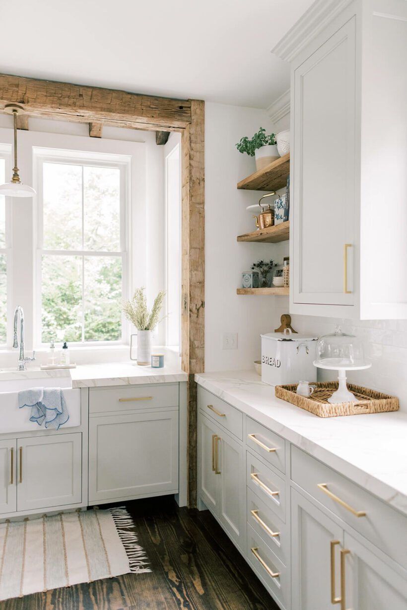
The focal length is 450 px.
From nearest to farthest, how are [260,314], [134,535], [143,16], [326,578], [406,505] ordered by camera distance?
[406,505] → [326,578] → [143,16] → [134,535] → [260,314]

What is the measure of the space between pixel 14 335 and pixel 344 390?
7.26 ft

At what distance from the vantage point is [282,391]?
6.99ft

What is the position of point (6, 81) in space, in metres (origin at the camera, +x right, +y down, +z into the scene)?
(-1.10, -1.25, 2.51)

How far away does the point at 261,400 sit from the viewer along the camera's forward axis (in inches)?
82.9

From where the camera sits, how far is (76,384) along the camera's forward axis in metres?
2.64

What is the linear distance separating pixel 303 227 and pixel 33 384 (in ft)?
6.80

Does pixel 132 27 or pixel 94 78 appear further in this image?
pixel 94 78

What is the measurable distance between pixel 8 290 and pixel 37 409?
3.51ft

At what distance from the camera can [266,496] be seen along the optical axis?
1.89 meters

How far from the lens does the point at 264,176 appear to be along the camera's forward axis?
261 centimetres

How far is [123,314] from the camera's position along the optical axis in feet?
11.6

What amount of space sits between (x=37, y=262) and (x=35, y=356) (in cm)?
71

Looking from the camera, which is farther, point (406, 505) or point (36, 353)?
point (36, 353)

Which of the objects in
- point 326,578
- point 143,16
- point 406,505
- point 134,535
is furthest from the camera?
point 134,535

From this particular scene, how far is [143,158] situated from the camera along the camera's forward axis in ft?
11.6

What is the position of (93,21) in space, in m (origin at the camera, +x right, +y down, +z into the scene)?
(-0.50, -1.28, 2.02)

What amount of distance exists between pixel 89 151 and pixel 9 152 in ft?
1.84

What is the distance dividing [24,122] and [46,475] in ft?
7.81

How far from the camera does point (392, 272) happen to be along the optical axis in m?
1.69

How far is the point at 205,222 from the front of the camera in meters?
2.85

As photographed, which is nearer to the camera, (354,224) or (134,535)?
(354,224)

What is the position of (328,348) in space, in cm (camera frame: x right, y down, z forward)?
(56, 20, 201)
